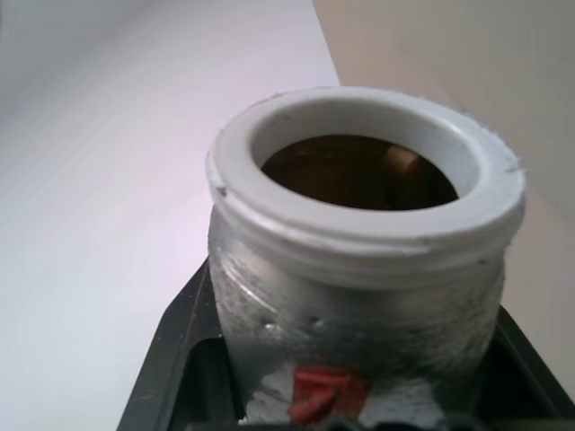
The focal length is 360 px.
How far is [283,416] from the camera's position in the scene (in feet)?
0.20

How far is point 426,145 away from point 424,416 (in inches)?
1.88

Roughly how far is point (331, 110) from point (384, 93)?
10 mm

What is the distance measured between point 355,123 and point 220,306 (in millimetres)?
39

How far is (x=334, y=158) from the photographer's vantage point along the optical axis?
0.217 feet

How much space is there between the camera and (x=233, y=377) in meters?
0.06

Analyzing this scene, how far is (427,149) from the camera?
6.1 cm

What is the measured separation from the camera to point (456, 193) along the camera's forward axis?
61 millimetres

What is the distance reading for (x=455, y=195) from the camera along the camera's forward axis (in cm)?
6.1

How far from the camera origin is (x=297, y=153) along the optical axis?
0.213 feet

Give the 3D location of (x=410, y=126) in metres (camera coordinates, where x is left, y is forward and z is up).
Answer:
(-0.021, 0.061, 0.015)

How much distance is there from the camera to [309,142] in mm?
64

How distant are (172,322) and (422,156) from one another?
5.3 cm

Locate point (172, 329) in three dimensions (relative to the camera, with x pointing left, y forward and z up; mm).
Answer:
(20, 62, -20)

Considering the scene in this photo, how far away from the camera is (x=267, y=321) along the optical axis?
2.14 inches

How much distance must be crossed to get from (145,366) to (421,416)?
0.05 metres

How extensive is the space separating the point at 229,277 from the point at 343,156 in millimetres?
30

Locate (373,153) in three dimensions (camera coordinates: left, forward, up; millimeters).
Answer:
(-16, 65, 11)
